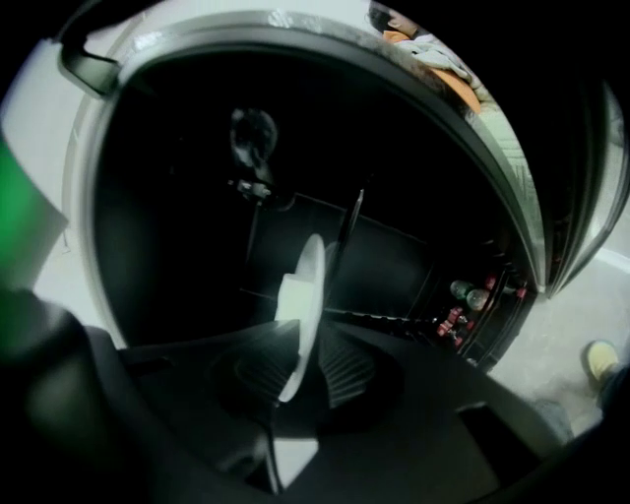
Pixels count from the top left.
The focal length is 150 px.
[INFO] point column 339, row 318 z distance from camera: 422 mm
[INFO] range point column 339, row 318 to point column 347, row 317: 32 mm
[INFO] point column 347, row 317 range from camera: 432 mm
